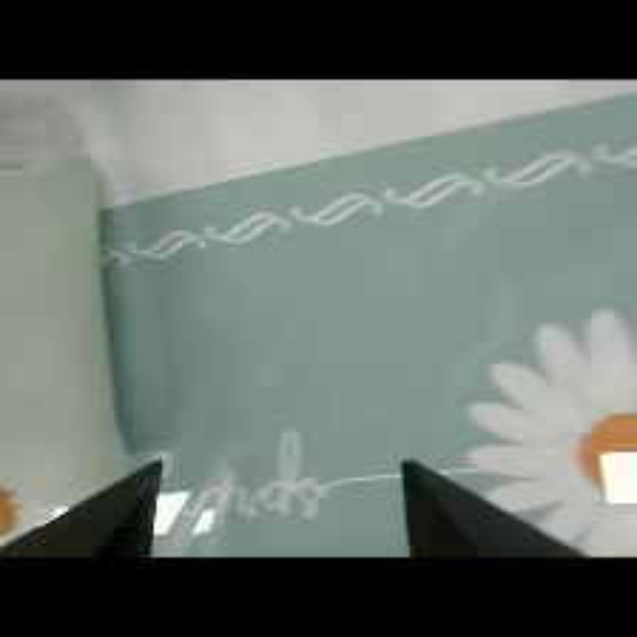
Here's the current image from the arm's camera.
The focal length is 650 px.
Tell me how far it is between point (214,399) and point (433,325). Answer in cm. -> 9.9
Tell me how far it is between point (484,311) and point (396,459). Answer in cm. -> 7.2
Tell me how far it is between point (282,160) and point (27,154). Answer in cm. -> 10.5
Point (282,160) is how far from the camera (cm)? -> 24.4
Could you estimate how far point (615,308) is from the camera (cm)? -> 23.2
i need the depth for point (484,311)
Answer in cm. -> 24.3
